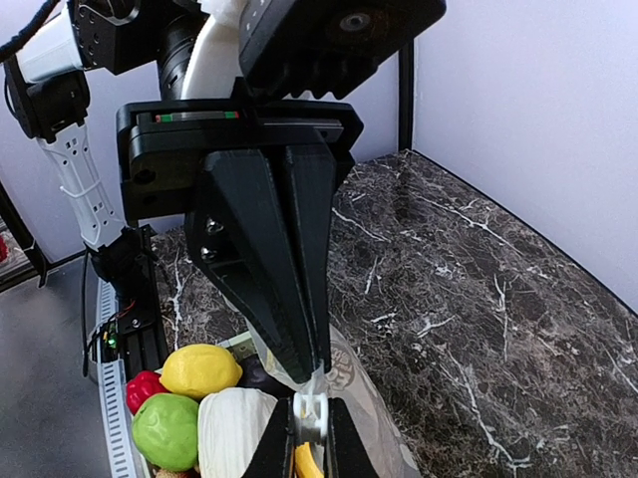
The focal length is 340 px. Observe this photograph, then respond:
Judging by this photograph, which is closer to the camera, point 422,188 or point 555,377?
point 555,377

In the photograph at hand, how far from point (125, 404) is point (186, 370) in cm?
19.6

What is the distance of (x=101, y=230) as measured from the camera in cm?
43.6

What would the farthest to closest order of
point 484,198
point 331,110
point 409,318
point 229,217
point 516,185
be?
point 484,198
point 516,185
point 409,318
point 331,110
point 229,217

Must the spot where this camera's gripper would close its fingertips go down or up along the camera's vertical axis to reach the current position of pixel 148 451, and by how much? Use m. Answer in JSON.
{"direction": "down", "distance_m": 0.138}

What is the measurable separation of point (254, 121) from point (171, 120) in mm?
29

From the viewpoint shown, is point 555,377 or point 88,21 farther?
point 555,377

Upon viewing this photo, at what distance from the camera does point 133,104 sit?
101 mm

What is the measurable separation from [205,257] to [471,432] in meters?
0.39

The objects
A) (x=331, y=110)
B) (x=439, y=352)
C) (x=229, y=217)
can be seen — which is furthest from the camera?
(x=439, y=352)

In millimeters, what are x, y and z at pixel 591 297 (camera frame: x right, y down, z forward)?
(494, 101, 452)

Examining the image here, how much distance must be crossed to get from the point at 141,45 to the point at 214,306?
0.44 m

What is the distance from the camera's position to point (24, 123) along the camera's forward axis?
0.29 metres

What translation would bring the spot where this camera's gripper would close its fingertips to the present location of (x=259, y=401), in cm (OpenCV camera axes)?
(-4.1, 8.0, 16.1)

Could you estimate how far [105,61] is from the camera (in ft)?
0.53

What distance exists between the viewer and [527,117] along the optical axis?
54.4 cm

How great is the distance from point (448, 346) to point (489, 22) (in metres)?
0.62

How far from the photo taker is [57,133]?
0.33 m

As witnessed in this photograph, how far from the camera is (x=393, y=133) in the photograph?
91.1cm

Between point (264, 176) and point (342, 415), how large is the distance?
7.4 centimetres

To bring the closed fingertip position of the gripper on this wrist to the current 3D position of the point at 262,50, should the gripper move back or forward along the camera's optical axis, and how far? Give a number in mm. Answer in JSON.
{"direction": "back", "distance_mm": 24}

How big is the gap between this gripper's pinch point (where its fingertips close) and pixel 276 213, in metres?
0.06

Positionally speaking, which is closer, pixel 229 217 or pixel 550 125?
pixel 229 217

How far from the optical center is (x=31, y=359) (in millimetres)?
463

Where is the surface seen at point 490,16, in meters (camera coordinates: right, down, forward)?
(0.363, -0.448, 0.516)

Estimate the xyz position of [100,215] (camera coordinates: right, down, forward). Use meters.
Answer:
(-0.301, -0.035, 0.428)

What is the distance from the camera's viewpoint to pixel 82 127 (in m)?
0.36
